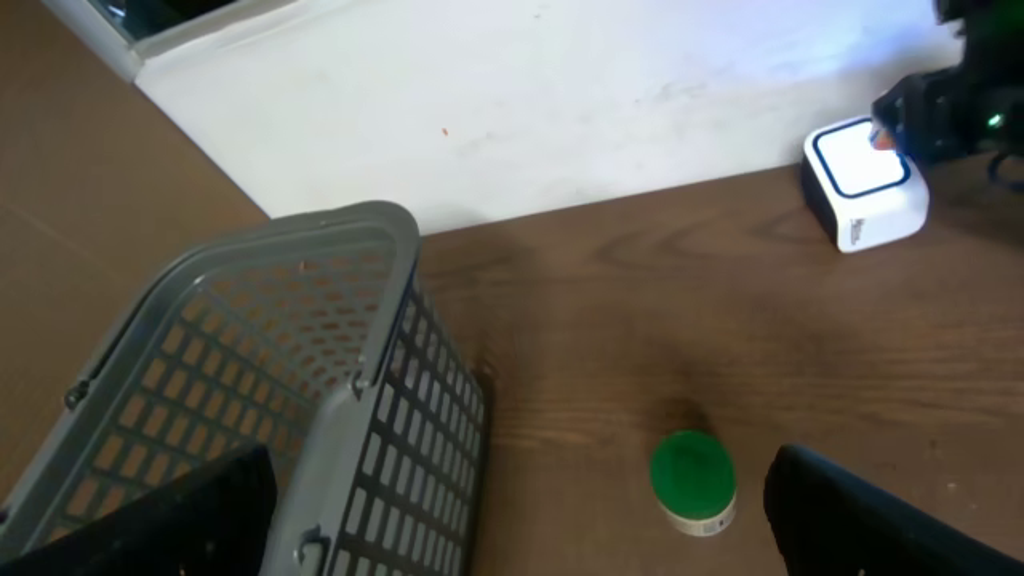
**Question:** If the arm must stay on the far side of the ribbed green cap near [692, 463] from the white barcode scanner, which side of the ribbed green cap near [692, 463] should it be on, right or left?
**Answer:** left

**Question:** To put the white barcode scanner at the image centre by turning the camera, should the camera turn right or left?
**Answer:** right

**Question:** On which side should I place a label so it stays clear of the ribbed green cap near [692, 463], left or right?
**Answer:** left

